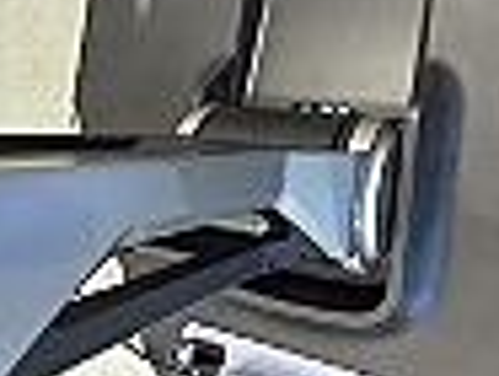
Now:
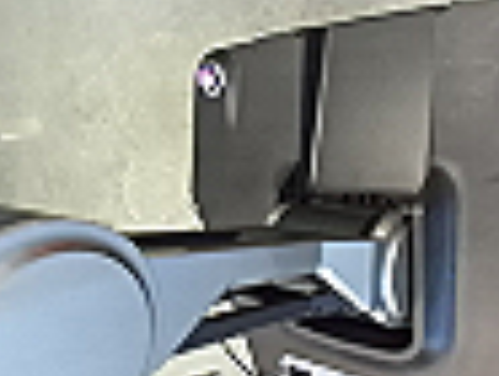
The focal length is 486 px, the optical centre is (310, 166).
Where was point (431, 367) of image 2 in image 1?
[404, 337]
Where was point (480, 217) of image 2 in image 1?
[492, 129]
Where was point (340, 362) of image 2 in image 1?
[272, 333]
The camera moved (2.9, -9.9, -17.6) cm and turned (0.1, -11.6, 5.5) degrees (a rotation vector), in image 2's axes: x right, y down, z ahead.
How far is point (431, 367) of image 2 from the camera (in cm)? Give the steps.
Same point in image 1: (404, 337)
Lens distortion: small
Corrected for the turn = (404, 337) rotated by (-0.1, 11.6, -5.5) degrees = (529, 334)
Disparity in x = 529 - 431 = 98 px
Pixels from centre = 529 - 310 = 219 px
Depth = (focal length · move right - pixels from centre · move ahead) / disparity = (486 · 2.9 - 219 · (-17.6)) / 98 = (1409.4 - (-3854.4)) / 98 = 5263.8 / 98 = 53.7 cm
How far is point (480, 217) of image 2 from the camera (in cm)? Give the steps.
Same point in image 1: (492, 129)
Lens distortion: small
Corrected for the turn = (492, 129) rotated by (-0.1, 11.6, -5.5) degrees = (610, 102)
Disparity in x = 610 - 480 = 130 px
Pixels from centre = 610 - 310 = 300 px
Depth = (focal length · move right - pixels from centre · move ahead) / disparity = (486 · 2.9 - 300 · (-17.6)) / 130 = (1409.4 - (-5280)) / 130 = 6689.4 / 130 = 51.5 cm
